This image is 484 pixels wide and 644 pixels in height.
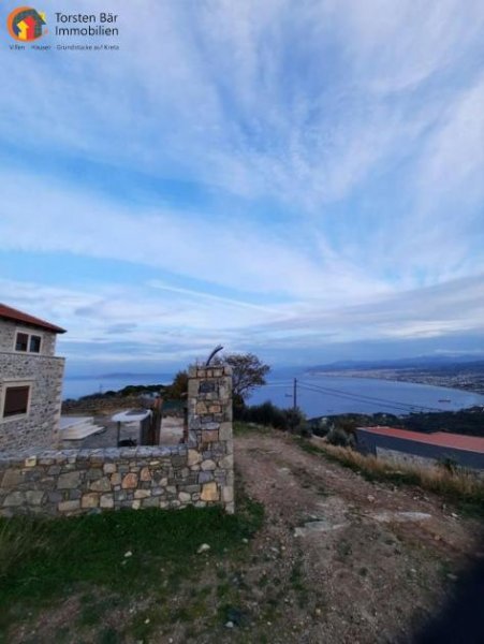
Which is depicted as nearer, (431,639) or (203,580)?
(431,639)

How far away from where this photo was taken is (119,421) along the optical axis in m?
8.27

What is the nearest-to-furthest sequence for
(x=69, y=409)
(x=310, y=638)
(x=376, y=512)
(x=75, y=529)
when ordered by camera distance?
(x=310, y=638) → (x=75, y=529) → (x=376, y=512) → (x=69, y=409)

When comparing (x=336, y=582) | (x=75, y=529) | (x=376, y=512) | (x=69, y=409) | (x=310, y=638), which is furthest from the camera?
(x=69, y=409)

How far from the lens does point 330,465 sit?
8.84 meters

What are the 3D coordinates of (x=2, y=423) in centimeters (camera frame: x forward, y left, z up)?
(1087, 850, -360)

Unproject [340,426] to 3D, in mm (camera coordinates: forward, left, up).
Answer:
(24438, -7884, -8355)

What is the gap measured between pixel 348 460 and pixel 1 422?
38.5ft

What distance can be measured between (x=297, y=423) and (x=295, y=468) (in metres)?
9.13

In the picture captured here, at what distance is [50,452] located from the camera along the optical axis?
5.32 meters

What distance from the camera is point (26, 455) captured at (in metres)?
5.17

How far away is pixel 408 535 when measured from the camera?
500 cm

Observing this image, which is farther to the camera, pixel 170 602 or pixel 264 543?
pixel 264 543

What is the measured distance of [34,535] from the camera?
4613 mm

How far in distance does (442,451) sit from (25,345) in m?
19.1

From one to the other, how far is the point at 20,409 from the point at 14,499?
27.1ft

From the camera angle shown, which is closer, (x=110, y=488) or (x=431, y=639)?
(x=431, y=639)

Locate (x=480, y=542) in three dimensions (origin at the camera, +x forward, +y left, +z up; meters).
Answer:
(4.89, -3.81, -3.53)

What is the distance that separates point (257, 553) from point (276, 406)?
13.6 meters

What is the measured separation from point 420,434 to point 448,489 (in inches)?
525

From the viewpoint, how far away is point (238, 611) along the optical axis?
3.38 meters

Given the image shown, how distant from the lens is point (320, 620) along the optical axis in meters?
3.26

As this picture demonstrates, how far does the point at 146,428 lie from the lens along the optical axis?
370 inches
